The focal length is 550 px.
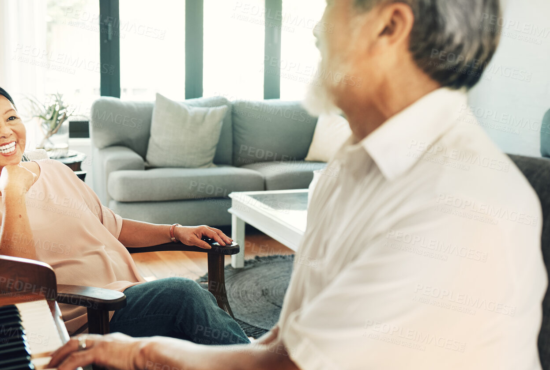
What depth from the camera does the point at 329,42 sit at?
87 centimetres

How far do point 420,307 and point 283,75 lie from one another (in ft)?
16.4

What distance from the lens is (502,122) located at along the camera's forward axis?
4.78 metres

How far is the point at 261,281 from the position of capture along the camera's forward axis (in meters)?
3.28

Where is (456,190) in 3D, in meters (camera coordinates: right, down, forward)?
(0.23, 0.01, 0.71)

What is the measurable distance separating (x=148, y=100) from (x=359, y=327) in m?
4.26

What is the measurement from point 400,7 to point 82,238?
124cm

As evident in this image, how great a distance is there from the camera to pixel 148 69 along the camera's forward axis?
16.6ft

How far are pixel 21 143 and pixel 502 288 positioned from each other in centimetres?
150

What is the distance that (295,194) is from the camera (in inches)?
139

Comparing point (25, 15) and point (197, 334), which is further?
point (25, 15)

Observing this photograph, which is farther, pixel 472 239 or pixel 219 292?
pixel 219 292

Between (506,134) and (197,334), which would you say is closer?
(197,334)

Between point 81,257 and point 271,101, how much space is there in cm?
338

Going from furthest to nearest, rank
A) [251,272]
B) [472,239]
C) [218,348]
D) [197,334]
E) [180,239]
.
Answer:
[251,272] > [180,239] > [197,334] > [218,348] > [472,239]

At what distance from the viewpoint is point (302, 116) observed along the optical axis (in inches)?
189

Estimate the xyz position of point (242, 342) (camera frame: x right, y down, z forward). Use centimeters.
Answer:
(-9, 45, 155)

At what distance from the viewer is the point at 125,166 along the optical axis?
12.6 ft

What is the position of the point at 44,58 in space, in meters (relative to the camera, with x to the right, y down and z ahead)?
(-1.92, -1.06, 4.56)

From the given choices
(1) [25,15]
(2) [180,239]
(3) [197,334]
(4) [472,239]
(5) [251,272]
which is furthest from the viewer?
(1) [25,15]

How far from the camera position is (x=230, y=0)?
5.23 metres

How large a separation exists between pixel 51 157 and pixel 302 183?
1.79 metres

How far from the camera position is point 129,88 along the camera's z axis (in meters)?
5.02
